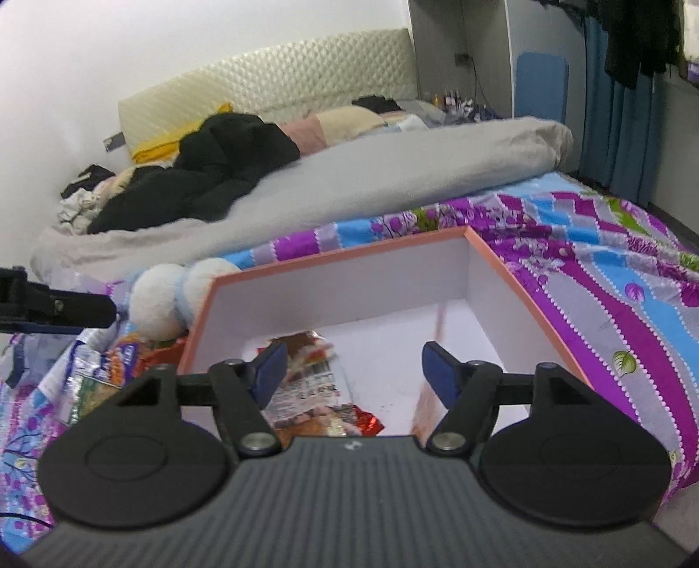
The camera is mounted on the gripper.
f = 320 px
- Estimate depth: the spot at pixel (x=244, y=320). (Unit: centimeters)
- ~43.3 cm
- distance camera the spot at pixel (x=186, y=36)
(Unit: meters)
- ~1.362 m
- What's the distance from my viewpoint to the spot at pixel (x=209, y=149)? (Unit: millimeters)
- ~828 mm
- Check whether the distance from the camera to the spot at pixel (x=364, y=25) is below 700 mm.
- Nope
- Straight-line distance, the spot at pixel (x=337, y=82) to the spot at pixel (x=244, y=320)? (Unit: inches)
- ~66.4 in
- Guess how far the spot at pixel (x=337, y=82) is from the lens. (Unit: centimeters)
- ~166.2 cm
